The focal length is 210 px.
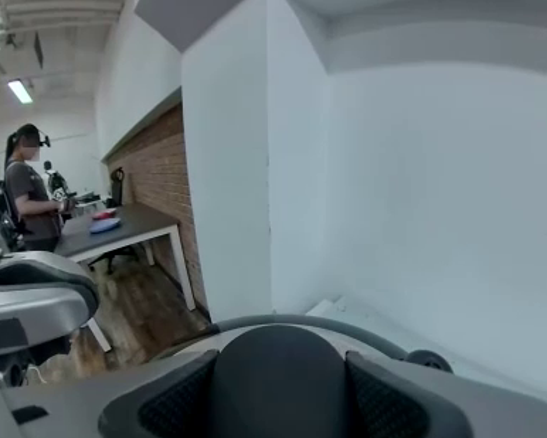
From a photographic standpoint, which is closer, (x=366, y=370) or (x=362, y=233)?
(x=366, y=370)

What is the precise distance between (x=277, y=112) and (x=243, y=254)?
33.3 centimetres

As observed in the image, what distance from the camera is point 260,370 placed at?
0.085m

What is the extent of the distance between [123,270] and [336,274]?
252.0cm

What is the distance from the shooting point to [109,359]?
1.066 m

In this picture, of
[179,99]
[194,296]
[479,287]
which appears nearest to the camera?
[479,287]

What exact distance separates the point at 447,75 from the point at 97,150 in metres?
4.198

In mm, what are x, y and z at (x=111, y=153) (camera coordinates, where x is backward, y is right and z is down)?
(-2542, -2204, -941)

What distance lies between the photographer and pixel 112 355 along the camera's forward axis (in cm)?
110.4

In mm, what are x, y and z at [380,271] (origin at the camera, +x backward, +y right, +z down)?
(-463, 255, 121)

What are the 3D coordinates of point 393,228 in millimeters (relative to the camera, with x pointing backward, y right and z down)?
(-426, 260, 17)

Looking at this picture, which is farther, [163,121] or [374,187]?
[163,121]

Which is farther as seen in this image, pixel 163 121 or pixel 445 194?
pixel 163 121

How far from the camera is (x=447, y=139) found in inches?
12.48

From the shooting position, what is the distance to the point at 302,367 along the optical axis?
84mm

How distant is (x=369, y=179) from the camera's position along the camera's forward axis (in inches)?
17.57

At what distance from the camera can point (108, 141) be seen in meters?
2.163

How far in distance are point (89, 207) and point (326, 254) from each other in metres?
3.393

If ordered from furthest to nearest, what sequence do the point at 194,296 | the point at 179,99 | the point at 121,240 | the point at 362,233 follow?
the point at 194,296
the point at 121,240
the point at 179,99
the point at 362,233

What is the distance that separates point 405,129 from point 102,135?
138.93 inches

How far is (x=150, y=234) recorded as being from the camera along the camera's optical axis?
4.202ft

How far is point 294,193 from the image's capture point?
459 mm

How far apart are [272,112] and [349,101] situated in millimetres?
189
